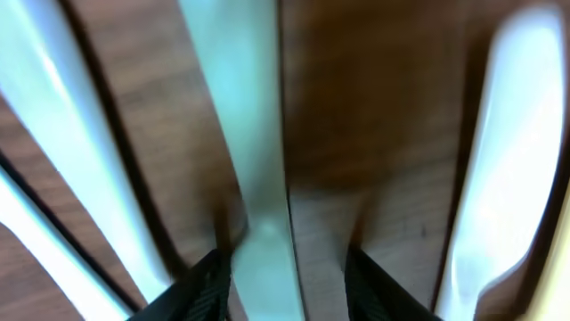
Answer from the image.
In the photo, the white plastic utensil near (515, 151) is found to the right of the gripper.
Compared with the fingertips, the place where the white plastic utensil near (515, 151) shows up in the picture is higher.
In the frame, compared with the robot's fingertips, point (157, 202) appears higher.
